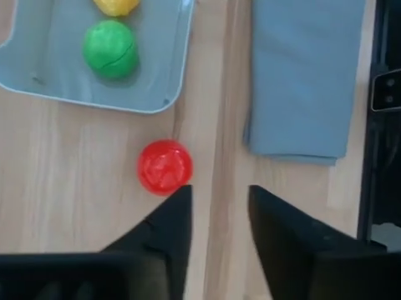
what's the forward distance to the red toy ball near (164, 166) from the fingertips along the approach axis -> The red toy ball near (164, 166) is 13.1 cm ahead.
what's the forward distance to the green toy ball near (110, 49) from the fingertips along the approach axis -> The green toy ball near (110, 49) is 15.0 cm ahead.
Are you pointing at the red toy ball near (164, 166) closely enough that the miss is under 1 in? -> no
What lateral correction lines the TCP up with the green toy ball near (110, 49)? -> I'd say 8.6 cm to the left.
